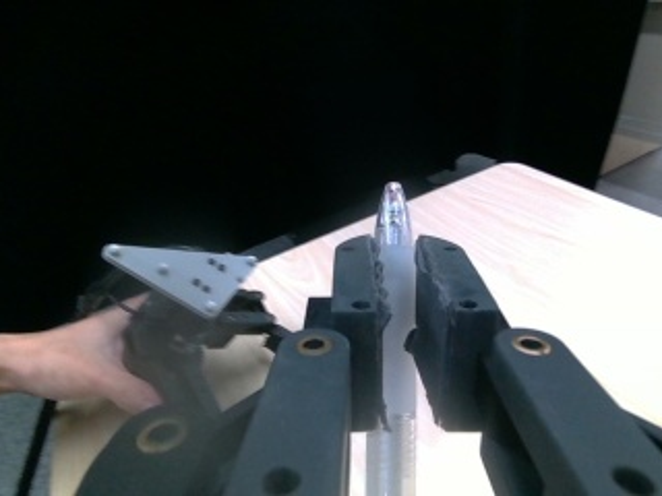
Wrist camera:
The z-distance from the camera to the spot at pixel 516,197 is twenty-two inches.
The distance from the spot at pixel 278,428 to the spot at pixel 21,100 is thirty-one inches.
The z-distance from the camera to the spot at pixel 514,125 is forty-four inches.
